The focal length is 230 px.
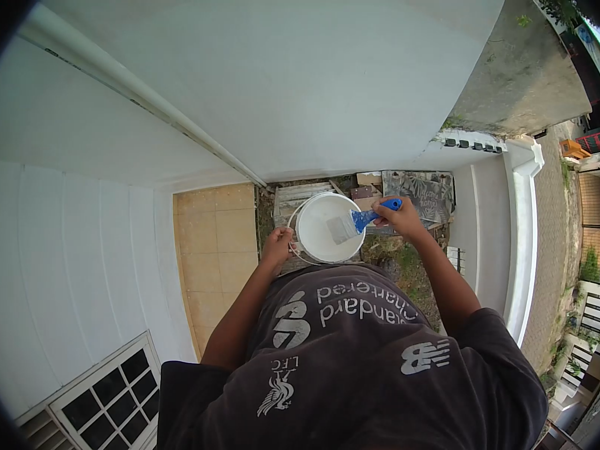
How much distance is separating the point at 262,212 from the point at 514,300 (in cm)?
232.3

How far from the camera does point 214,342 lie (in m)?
0.36

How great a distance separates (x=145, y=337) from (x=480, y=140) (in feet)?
9.59

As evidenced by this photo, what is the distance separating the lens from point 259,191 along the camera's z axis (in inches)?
85.40

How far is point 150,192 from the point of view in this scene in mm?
1699

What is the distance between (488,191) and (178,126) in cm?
214.2

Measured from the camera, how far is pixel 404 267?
2025 millimetres

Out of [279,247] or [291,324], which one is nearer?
[291,324]

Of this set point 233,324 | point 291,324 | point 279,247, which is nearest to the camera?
point 291,324

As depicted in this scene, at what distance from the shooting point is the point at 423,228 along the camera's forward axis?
1.368ft

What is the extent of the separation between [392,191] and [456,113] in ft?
3.60

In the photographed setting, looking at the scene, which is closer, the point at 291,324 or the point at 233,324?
the point at 291,324

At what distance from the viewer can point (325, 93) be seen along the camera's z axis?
1055 millimetres

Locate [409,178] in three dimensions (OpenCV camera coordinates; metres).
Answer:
(1.021, -0.436, 1.962)

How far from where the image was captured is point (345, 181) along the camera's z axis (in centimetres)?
220.8

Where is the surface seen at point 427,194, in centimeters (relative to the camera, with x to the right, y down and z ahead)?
(119.8, -29.1, 192.7)

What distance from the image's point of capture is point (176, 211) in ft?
6.91

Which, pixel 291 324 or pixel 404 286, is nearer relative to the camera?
pixel 291 324

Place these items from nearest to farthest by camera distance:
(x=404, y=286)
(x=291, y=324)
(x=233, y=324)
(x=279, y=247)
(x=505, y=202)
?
(x=291, y=324) → (x=233, y=324) → (x=279, y=247) → (x=505, y=202) → (x=404, y=286)

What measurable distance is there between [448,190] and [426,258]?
1996mm

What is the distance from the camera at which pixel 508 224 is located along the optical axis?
1172 millimetres

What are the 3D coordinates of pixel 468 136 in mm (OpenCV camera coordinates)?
(1079, -582, 1121)

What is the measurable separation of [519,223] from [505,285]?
491 millimetres
